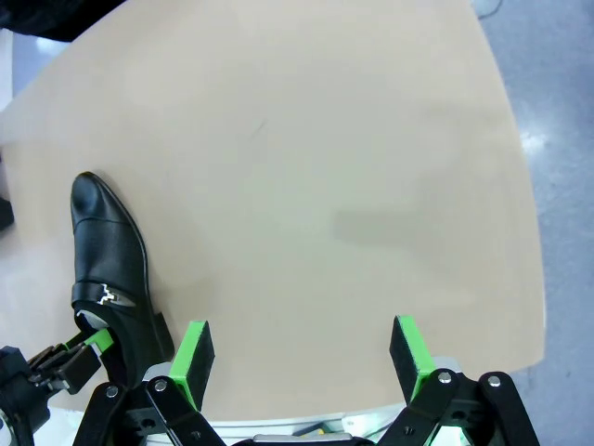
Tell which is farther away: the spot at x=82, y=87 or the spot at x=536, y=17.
the spot at x=536, y=17
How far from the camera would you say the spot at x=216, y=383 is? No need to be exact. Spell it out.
forty centimetres
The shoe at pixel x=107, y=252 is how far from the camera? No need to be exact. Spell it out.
thirty-five centimetres
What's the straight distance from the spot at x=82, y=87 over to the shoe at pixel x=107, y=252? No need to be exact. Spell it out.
twenty-four centimetres
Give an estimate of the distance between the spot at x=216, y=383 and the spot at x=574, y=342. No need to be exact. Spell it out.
one hundred fifty-three centimetres
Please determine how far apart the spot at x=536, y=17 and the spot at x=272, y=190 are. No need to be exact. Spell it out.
one hundred thirty-nine centimetres
